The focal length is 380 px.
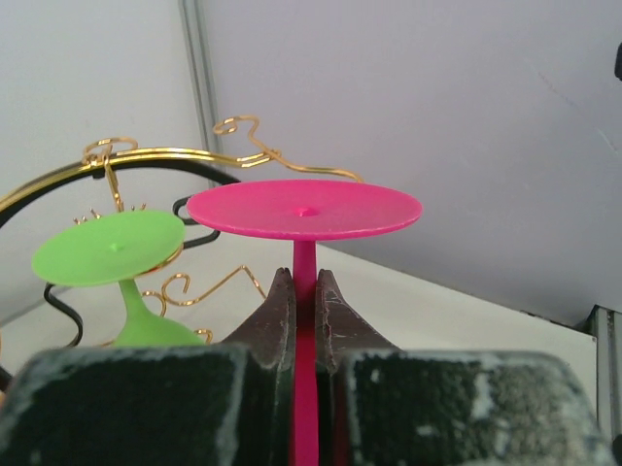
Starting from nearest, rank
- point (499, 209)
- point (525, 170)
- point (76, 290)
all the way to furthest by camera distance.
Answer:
point (525, 170), point (499, 209), point (76, 290)

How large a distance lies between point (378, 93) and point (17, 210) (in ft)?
1.544

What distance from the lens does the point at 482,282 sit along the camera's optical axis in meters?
0.612

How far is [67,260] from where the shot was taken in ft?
0.608

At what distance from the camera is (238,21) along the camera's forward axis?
63.5 centimetres

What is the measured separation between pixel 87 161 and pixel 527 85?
483mm

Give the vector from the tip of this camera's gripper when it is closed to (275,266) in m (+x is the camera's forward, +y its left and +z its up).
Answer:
(0.492, 0.063, -0.037)

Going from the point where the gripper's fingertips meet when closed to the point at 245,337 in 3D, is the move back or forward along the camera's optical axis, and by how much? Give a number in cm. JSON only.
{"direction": "back", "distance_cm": 6.5}

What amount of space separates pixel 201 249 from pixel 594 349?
0.611 metres

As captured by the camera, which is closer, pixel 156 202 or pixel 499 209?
pixel 499 209

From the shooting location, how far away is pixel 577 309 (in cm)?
55.1

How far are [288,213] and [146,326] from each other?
6.20 inches

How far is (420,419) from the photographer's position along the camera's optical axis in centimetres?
3.1

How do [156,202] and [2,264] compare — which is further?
[156,202]

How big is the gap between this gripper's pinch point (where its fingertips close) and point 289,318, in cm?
5.0

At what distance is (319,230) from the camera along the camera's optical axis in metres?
0.093

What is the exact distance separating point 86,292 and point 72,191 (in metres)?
0.161

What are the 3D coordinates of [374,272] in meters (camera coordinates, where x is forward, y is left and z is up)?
(0.621, -0.100, -0.063)

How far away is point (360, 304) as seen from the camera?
558 mm

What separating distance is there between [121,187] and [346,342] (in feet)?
2.241

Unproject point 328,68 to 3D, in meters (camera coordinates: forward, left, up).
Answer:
(0.588, -0.024, 0.258)

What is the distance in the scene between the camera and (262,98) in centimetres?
68.1

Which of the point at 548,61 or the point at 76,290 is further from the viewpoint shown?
the point at 76,290

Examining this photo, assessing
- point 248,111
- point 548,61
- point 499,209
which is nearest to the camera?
point 548,61

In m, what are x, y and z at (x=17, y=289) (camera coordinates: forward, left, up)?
(0.567, 0.449, -0.085)

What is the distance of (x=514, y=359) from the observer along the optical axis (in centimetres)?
3.4

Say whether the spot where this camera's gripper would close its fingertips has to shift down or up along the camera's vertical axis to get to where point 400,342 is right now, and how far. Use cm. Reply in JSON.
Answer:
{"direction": "down", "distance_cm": 12.4}
